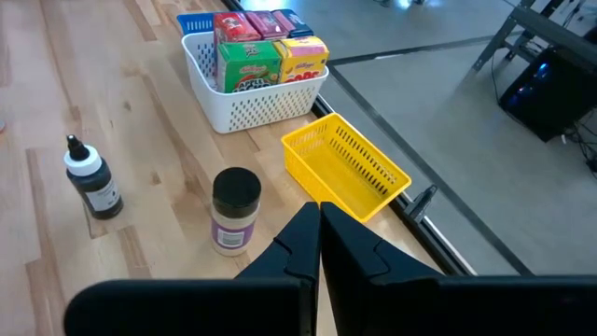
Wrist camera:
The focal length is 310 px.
Q1. Regardless of apparent size in the photo, which is smaller, the yellow bin at (349, 176) or the dark-lidded jar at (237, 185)?
(1) the yellow bin
(2) the dark-lidded jar
A1. (2)

Q2. Taking the yellow bin at (349, 176) as the reference, is the dark-lidded jar farther or closer from the camera's point of view?
(1) closer
(2) farther
A2. (1)

Q3. In this wrist photo, which way must the dropper bottle be shifted sideways to sit at the horizontal centre?
(1) right
(2) left
A3. (1)

Q4. Does the yellow bin at (349, 176) appear to the left or to the right of the purple label in the frame?
(1) left
(2) right
A4. (2)

Q5. Is the dark-lidded jar to the right of the yellow bin at (349, 176) or to the left of it, in the image?
(1) right
(2) left
A5. (2)

Q6. Taking the white perforated bin at (243, 110) as the fixed target, in which direction, right or left, must the yellow bin at (349, 176) travel within the frame?
(1) left
(2) right
A6. (1)

Q7. In image coordinates, must the dark-lidded jar move up or down to reach the white perforated bin at (243, 110)?
(1) up
(2) down
A7. (1)

Q8. Picture-wise, is the yellow bin at (349, 176) up or down from the white perforated bin at (243, 110)?
(1) up
(2) down
A8. (2)

